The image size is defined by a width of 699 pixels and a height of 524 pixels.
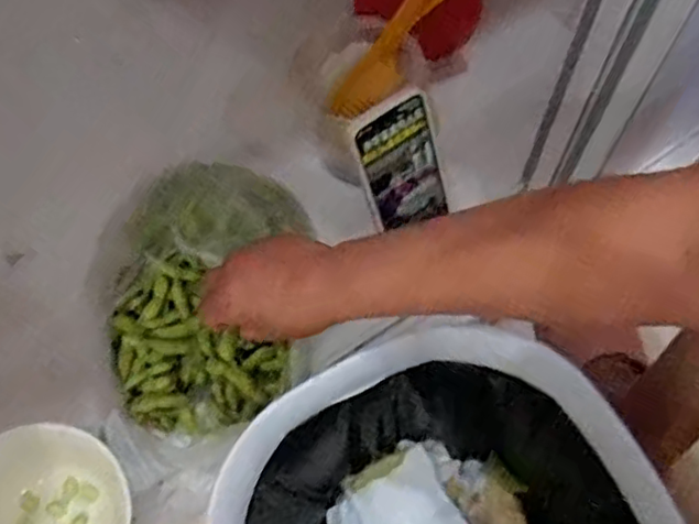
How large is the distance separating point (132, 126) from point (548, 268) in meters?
0.62

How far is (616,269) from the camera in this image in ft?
1.08

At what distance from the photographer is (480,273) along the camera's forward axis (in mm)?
375

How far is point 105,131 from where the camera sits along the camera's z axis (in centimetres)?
82.9

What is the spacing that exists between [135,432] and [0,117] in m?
0.44

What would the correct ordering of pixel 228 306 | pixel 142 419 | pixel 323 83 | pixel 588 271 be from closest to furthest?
pixel 588 271 < pixel 228 306 < pixel 142 419 < pixel 323 83

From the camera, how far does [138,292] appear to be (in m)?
0.63

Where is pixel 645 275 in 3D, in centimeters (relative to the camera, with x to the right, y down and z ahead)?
(13.6, 0.6, 32.1)

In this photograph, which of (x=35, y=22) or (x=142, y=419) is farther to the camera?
(x=35, y=22)

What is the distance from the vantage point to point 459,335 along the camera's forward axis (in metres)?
0.47

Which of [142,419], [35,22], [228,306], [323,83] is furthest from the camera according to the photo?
[35,22]

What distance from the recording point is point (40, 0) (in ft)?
2.48

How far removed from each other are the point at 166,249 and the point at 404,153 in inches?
9.10

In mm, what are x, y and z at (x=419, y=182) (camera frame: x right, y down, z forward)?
(65, -73, 642)

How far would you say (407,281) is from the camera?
39.9cm

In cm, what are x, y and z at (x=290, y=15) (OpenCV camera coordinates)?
(-6.7, -27.9, 79.3)

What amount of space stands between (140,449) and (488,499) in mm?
285

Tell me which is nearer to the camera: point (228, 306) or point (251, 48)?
point (228, 306)

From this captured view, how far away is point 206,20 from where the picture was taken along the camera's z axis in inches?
30.75

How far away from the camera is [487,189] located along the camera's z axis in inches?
27.95

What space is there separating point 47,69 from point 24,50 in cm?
3.0

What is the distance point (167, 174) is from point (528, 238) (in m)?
0.39
